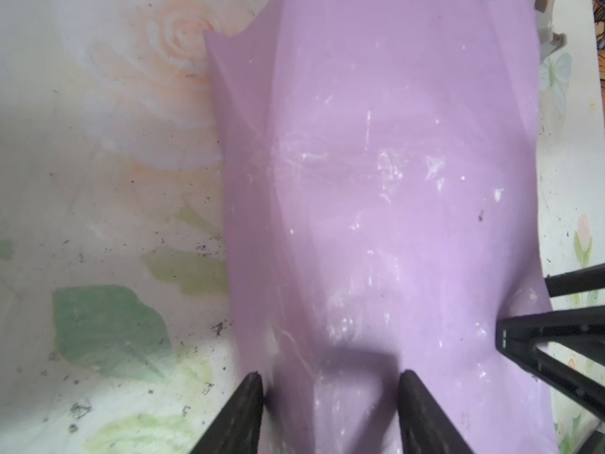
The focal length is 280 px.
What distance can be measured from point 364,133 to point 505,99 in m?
0.069

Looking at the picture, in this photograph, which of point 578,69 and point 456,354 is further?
point 578,69

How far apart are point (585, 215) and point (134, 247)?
498mm

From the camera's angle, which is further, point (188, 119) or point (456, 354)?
point (188, 119)

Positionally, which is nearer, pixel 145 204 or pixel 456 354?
pixel 456 354

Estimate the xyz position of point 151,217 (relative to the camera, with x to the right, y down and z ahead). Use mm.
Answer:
(-66, -4, 134)

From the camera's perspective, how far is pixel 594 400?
102 millimetres

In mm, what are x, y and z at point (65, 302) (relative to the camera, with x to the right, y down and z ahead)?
(-91, 27, 121)

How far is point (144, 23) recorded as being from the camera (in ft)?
0.448

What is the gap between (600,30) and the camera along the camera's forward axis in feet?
1.399

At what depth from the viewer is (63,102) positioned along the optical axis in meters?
0.124

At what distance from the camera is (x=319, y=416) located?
0.078 meters

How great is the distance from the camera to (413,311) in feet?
0.292

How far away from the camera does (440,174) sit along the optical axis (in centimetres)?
8.9

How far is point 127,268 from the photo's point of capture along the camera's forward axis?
13.0 cm

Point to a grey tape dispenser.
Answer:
(545,35)

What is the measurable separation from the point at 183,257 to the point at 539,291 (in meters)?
0.164

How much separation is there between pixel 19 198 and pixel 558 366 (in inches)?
8.71
